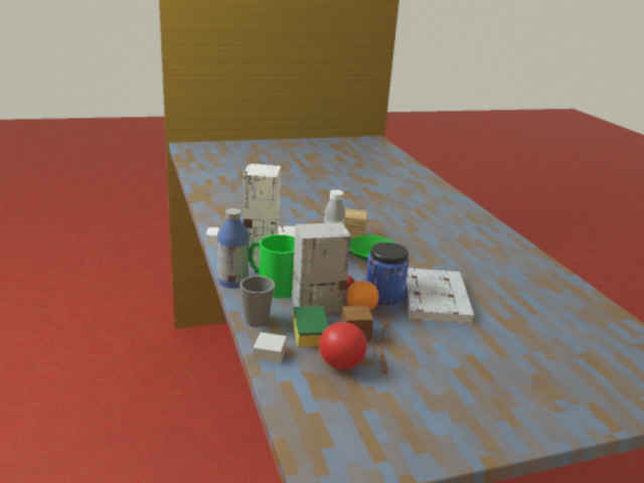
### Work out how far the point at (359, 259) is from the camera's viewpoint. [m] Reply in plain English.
The depth is 1.48m.

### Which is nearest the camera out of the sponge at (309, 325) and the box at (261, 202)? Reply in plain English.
The sponge is in front.

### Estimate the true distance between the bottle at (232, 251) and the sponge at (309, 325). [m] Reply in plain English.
About 0.25m.

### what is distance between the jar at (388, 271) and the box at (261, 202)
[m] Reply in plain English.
Approximately 0.33m.

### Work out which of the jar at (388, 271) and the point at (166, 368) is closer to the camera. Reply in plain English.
The jar at (388, 271) is closer to the camera.

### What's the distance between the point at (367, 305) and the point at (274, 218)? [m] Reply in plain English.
About 0.31m.

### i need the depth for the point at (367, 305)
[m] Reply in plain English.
Roughly 1.24m.

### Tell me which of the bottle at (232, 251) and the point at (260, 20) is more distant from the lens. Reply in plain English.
The point at (260, 20), by depth.

